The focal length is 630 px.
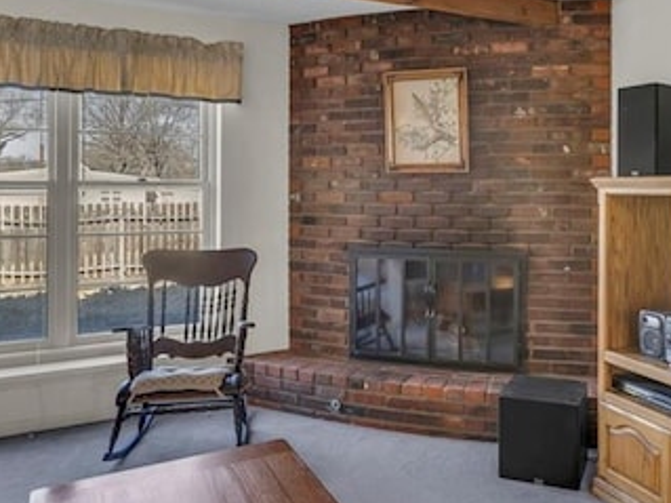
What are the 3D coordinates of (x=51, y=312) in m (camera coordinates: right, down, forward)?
(-1.58, 0.32, 3.94)

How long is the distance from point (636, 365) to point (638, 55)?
161 centimetres

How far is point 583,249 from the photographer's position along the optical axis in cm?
337

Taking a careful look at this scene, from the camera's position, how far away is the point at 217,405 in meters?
3.36

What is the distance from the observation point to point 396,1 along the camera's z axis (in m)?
3.03

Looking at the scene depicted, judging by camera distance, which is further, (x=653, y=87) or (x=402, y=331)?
(x=402, y=331)

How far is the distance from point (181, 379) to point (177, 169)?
1.41m

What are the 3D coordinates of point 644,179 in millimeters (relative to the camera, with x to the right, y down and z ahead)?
(1284, -293, 2446)

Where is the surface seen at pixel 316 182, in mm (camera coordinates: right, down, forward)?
(-104, -458, 4108)

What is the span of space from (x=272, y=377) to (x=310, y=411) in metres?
0.32

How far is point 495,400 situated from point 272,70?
2459 mm

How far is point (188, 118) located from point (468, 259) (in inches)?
77.4

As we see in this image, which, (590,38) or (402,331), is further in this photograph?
(402,331)

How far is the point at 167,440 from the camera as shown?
3.62m

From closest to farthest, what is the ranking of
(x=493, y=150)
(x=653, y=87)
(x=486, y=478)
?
(x=653, y=87) → (x=486, y=478) → (x=493, y=150)

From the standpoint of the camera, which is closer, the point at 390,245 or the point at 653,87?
the point at 653,87

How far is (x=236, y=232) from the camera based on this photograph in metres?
4.16

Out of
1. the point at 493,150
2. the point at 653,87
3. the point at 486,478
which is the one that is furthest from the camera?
the point at 493,150

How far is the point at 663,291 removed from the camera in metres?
2.84

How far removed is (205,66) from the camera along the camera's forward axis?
12.8 ft

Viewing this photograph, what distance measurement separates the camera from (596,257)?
3345mm

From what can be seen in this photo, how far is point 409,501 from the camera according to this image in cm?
281

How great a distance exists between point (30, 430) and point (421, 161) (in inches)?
102
